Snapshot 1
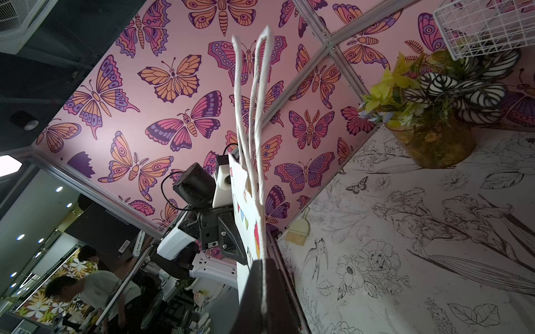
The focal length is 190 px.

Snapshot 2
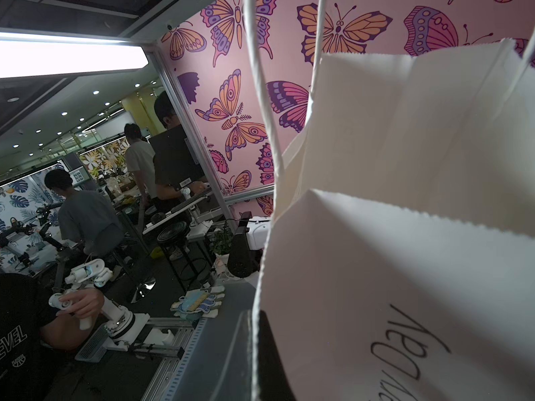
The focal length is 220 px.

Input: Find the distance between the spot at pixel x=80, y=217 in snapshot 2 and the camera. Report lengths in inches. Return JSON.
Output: {"value_in": 84}
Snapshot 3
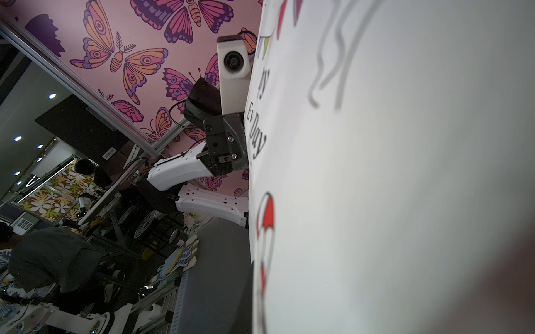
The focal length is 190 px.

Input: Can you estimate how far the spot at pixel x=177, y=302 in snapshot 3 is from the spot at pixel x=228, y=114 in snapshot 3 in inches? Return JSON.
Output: {"value_in": 29}
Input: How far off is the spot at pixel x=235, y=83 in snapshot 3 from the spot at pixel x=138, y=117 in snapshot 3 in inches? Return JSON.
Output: {"value_in": 24}
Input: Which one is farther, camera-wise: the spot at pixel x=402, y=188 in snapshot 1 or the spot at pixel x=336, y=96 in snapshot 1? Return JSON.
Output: {"value": "spot at pixel x=336, y=96 in snapshot 1"}
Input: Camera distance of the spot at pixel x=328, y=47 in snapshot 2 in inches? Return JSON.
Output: {"value_in": 24}
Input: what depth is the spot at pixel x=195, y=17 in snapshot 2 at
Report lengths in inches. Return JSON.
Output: {"value_in": 25}
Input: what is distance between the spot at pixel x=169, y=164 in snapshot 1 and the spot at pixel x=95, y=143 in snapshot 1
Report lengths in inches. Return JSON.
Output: {"value_in": 10}
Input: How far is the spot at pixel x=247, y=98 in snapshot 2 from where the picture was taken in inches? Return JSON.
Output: {"value_in": 28}
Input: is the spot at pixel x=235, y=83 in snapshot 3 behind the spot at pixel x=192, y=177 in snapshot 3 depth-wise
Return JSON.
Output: {"value": false}
